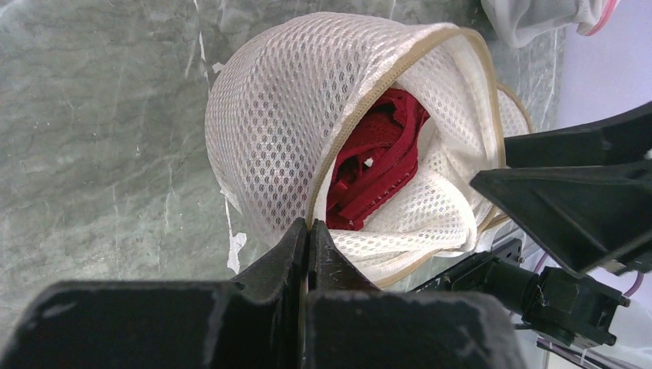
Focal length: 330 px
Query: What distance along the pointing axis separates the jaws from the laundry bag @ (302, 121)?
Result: 1.2 inches.
